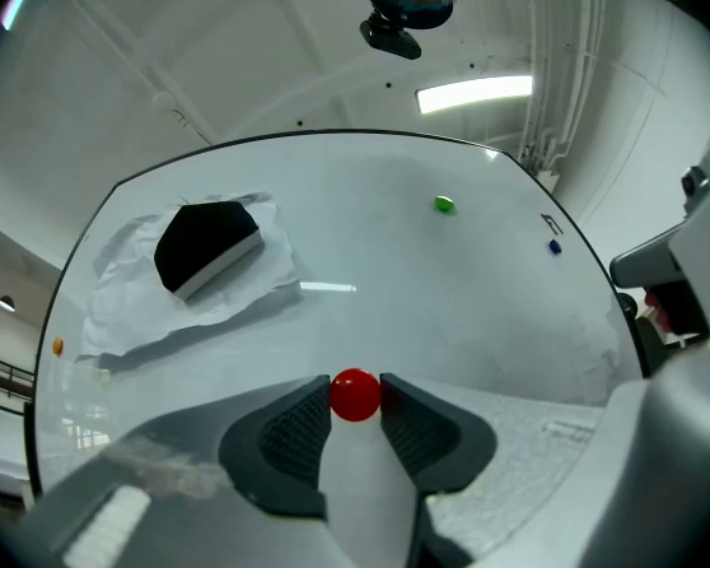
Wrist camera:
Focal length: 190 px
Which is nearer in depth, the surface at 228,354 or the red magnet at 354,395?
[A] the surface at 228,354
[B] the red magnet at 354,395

B

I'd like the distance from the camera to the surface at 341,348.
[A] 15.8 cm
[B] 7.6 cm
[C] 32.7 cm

A

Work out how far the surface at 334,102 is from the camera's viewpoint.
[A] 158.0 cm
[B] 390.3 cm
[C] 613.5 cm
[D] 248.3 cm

A

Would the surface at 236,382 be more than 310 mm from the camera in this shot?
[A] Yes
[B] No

B

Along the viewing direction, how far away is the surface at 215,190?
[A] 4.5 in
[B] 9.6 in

B

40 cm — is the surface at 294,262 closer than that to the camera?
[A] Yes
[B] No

A

